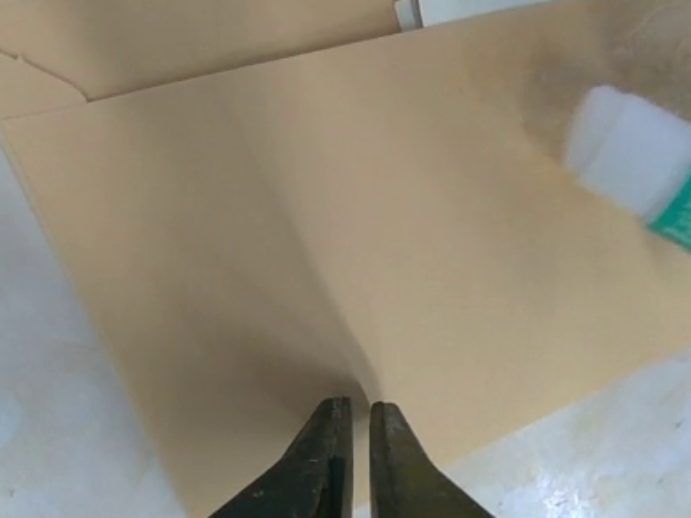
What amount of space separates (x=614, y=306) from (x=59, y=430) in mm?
116

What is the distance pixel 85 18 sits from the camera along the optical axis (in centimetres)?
12.2

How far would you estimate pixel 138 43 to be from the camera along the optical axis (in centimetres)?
12.5

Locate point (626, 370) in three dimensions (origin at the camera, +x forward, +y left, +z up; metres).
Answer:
(0.172, -0.064, -0.026)

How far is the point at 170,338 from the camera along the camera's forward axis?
13.7 cm

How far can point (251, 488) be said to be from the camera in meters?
0.10

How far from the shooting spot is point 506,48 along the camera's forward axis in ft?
0.47

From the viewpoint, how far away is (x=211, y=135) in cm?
13.2

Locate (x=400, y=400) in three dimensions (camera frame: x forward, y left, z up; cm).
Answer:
(15.5, -1.1, -2.9)

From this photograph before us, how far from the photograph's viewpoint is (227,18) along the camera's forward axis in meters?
0.13

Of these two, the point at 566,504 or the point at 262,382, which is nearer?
the point at 262,382

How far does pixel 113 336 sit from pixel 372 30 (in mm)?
70

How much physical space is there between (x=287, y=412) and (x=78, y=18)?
78 mm

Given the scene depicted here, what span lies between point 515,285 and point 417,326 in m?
0.02

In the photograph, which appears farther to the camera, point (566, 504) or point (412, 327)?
point (566, 504)

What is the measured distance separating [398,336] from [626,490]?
77mm

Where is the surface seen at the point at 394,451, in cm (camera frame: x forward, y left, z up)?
(11.0, -0.7, -2.8)

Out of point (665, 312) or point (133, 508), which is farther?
point (665, 312)

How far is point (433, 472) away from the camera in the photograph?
0.10 m

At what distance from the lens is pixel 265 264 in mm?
140

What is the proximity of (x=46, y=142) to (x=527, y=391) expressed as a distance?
0.11 m
